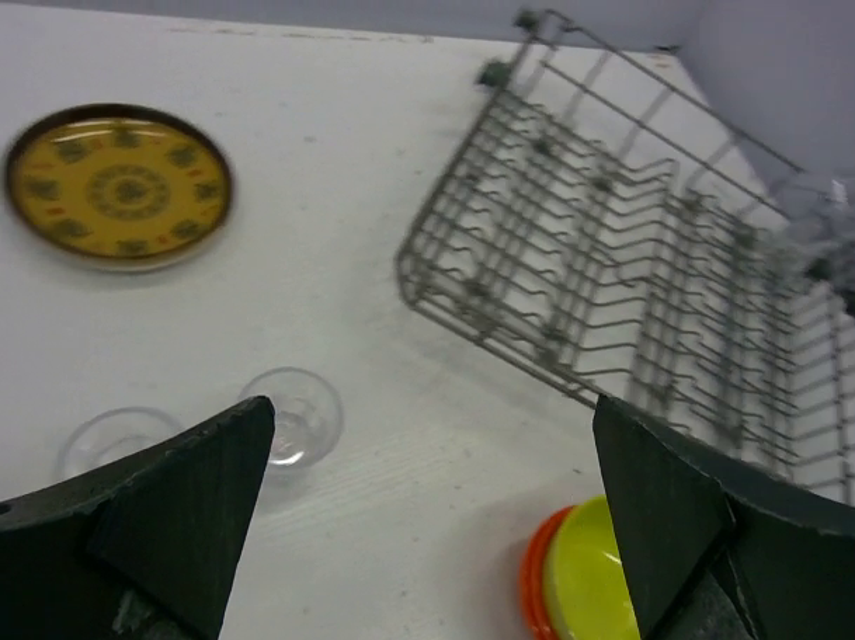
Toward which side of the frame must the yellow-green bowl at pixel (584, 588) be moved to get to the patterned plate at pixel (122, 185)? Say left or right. left
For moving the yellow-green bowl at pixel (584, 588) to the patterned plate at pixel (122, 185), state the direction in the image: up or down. up
